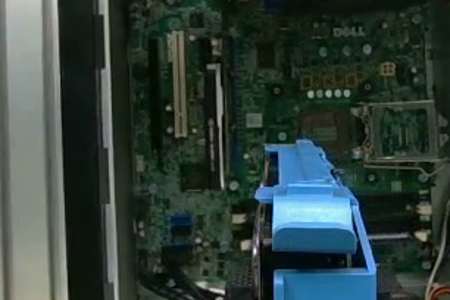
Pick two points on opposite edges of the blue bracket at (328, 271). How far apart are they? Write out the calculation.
Physical size ≈ 2.2 cm
Edge pixels: (273, 276), (376, 267)
Size in pixels = √((376 − 273)² + (276 − 267)²) = 103 px
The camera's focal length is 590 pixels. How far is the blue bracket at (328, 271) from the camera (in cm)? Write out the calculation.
Depth = focal length × physical size / size in pixels = 590 × 2.2 / 103 = 12.6 cm
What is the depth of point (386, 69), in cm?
47.2
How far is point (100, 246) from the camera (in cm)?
32.4
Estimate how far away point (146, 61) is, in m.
0.479
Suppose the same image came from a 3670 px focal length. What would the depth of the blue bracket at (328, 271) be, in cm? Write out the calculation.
Depth = focal length × physical size / size in pixels = 3670 × 2.2 / 103 = 78.4 cm
